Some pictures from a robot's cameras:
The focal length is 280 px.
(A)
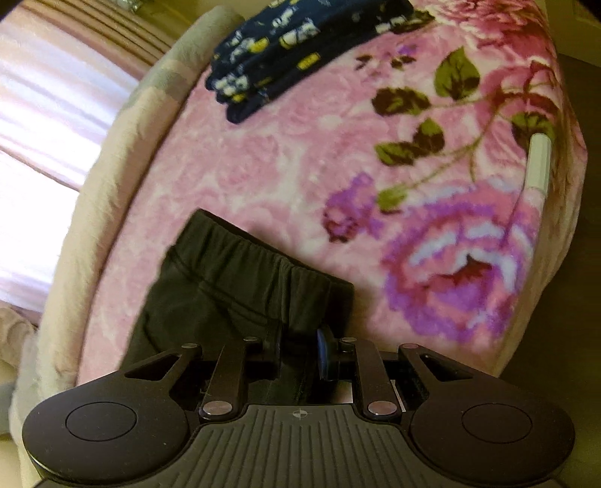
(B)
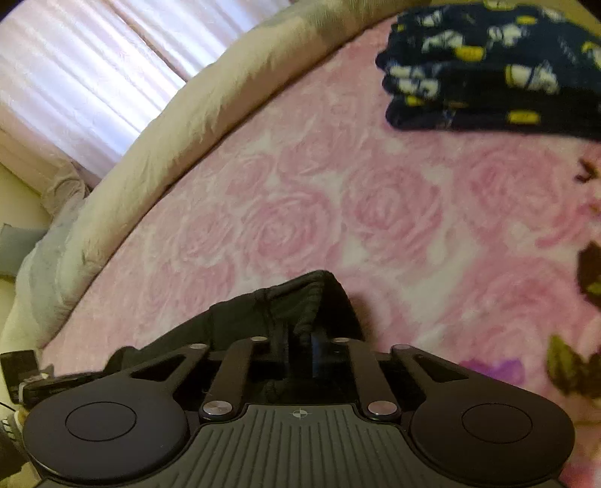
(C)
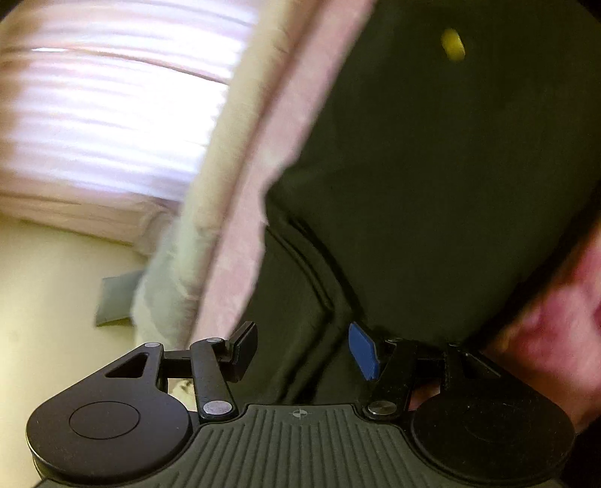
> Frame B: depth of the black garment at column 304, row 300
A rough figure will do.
about 15 cm
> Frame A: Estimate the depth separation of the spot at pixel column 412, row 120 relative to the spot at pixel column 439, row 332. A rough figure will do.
about 5 cm
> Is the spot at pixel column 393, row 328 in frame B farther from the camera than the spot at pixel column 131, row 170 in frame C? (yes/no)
no
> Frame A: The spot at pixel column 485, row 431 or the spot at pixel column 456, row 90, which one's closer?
the spot at pixel column 485, row 431
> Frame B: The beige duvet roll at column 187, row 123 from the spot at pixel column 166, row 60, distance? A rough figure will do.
about 125 cm
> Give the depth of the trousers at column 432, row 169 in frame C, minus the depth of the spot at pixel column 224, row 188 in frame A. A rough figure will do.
-21 cm
